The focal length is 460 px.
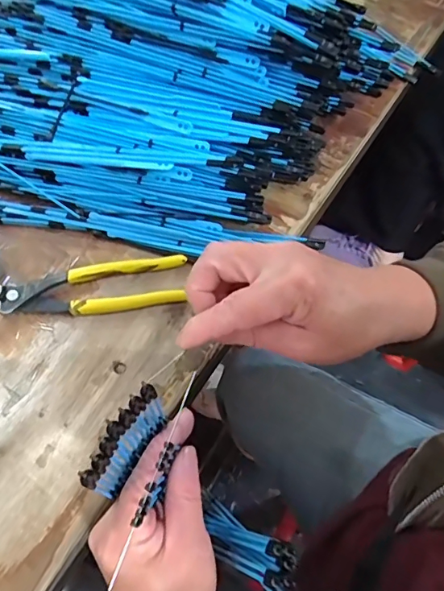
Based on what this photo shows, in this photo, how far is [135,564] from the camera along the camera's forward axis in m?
0.247

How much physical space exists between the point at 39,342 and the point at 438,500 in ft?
1.030

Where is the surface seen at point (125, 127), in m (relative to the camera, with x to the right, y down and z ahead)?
(-0.095, -0.166, 0.446)

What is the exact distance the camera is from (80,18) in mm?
468

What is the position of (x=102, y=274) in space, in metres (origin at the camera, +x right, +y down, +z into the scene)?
(-0.109, -0.019, 0.417)

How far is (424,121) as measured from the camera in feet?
2.349

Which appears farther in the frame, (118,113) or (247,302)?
(118,113)

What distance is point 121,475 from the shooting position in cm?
27.5

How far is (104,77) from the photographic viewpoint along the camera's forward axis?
0.463 metres

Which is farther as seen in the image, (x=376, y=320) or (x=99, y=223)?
(x=99, y=223)

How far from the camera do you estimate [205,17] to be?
16.79 inches

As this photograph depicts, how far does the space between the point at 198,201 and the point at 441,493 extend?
309 millimetres

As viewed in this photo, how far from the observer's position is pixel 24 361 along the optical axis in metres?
0.382

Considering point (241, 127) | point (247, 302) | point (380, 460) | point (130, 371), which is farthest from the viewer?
point (380, 460)

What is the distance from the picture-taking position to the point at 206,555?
0.260m

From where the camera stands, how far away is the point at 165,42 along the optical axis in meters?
0.451

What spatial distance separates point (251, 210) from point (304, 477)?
1.005ft

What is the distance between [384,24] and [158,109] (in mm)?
413

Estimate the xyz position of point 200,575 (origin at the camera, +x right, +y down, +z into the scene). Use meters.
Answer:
(-0.012, 0.153, 0.255)

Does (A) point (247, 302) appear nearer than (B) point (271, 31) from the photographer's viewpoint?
Yes

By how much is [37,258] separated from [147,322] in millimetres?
127

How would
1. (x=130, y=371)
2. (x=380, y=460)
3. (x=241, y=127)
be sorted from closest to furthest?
(x=130, y=371)
(x=241, y=127)
(x=380, y=460)

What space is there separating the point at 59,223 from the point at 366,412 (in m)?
0.380
